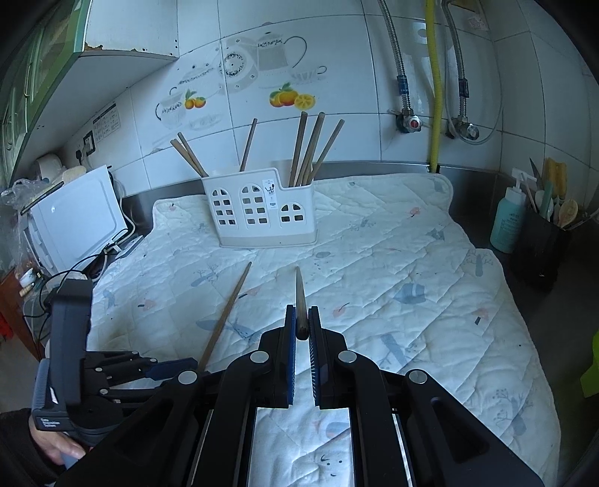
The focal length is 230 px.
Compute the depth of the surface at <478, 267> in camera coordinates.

~26 cm.

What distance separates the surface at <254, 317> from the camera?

~27 cm.

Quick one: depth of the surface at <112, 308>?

~30 cm.

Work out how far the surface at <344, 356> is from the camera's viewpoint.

~8 cm.

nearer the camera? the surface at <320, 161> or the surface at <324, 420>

The surface at <324, 420>.

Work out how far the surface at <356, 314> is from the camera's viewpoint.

~26 cm.

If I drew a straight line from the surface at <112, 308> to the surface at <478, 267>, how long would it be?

~61 cm.

